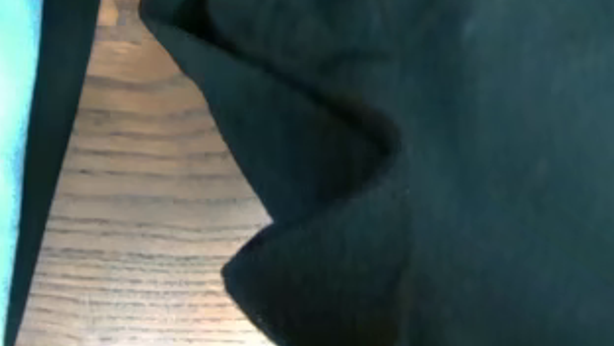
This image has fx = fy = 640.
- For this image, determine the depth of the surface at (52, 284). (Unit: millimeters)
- approximately 219 millimeters
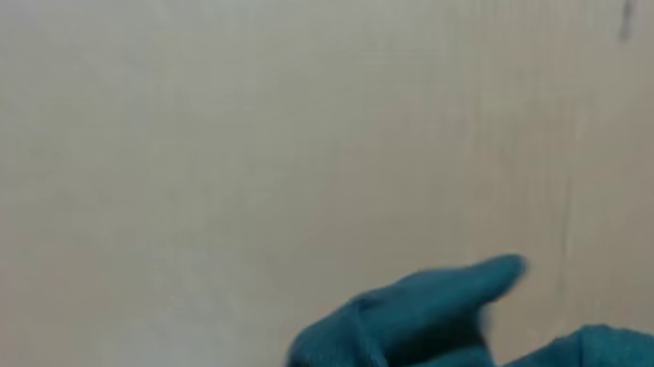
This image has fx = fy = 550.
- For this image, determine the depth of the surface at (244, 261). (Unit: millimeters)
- approximately 634 millimeters
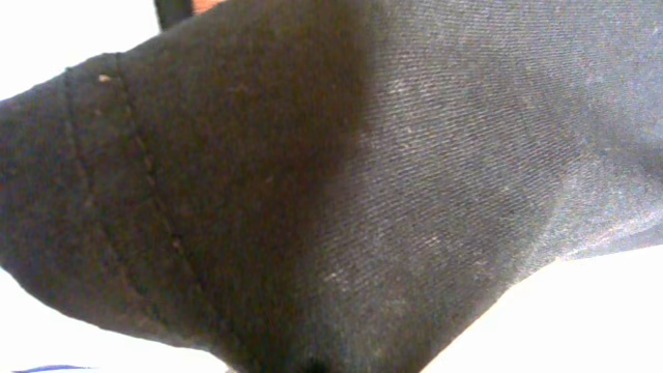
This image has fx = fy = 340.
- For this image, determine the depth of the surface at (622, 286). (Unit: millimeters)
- approximately 274 millimeters
